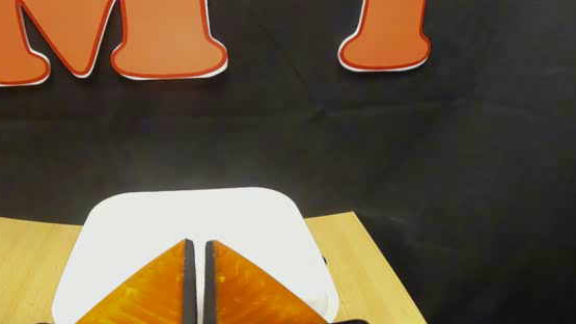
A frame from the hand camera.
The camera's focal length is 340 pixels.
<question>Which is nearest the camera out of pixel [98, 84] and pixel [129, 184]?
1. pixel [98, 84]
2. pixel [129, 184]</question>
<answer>1.</answer>
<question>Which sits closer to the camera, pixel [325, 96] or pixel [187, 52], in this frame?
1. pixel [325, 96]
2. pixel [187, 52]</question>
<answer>2.</answer>
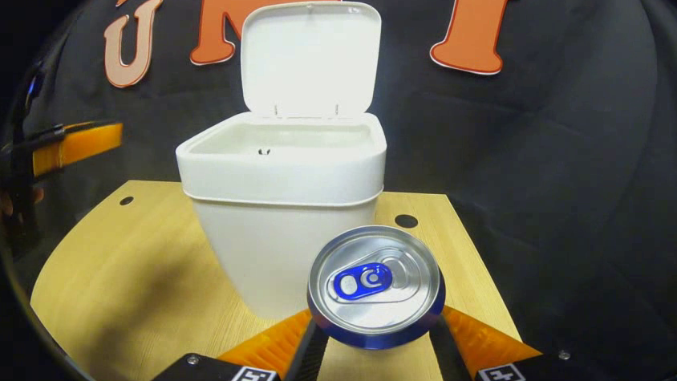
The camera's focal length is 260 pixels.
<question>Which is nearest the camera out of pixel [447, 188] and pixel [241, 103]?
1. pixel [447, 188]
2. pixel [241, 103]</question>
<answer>2.</answer>
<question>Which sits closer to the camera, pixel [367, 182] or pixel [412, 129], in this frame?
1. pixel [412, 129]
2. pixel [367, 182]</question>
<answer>2.</answer>
